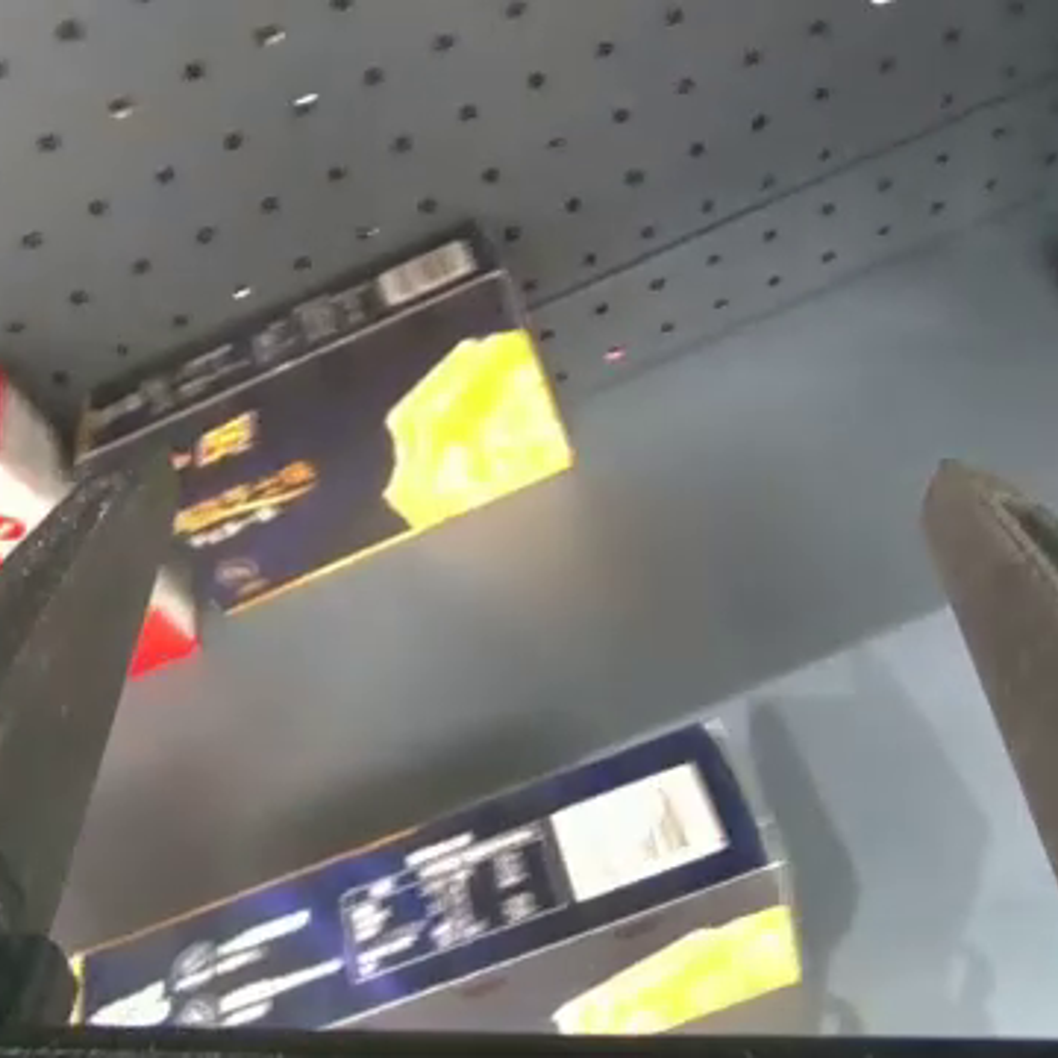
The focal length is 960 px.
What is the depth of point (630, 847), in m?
0.198
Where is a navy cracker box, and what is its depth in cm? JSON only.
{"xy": [351, 421], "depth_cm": 34.7}
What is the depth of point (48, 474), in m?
0.329
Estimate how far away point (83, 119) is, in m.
0.281
